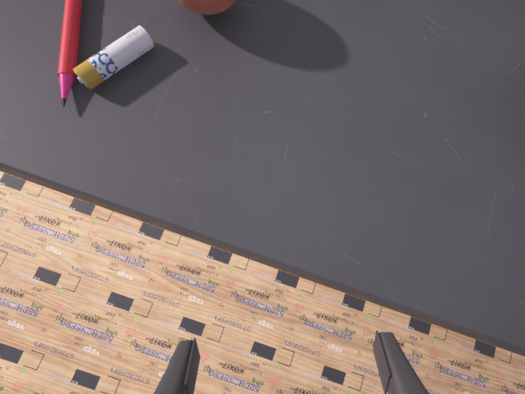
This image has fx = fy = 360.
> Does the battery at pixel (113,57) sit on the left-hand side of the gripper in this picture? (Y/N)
Y.
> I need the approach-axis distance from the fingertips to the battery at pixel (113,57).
The battery at pixel (113,57): 15.5 centimeters.
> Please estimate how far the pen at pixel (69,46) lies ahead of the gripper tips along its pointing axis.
16.3 centimeters more.
